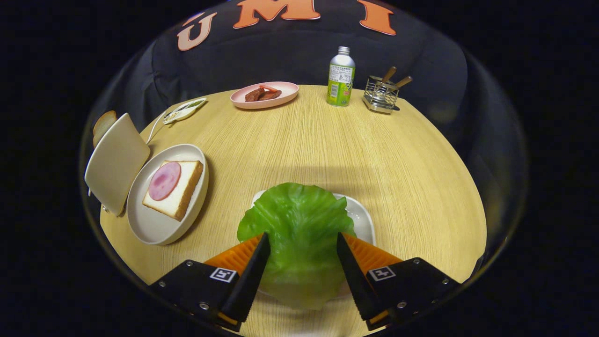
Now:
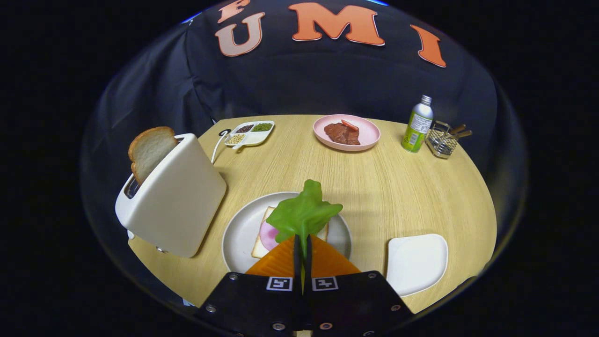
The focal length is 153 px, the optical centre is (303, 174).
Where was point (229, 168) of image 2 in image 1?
[159, 140]
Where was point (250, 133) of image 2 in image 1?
[184, 110]
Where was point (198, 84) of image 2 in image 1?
[157, 77]
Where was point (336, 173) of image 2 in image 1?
[234, 128]
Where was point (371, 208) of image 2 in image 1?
[255, 155]
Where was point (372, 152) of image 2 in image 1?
[284, 108]
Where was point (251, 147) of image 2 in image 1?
[180, 121]
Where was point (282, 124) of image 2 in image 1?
[215, 99]
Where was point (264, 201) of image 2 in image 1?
[163, 156]
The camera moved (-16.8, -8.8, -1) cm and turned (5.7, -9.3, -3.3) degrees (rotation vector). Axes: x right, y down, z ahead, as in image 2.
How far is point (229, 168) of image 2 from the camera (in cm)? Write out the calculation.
Match in image 1: (159, 140)
Lens distortion: too large to triangulate
Depth by eye ≈ 37.4 cm
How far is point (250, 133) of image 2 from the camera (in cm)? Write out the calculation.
Match in image 1: (184, 110)
Lens distortion: too large to triangulate
Depth by eye ≈ 47.0 cm
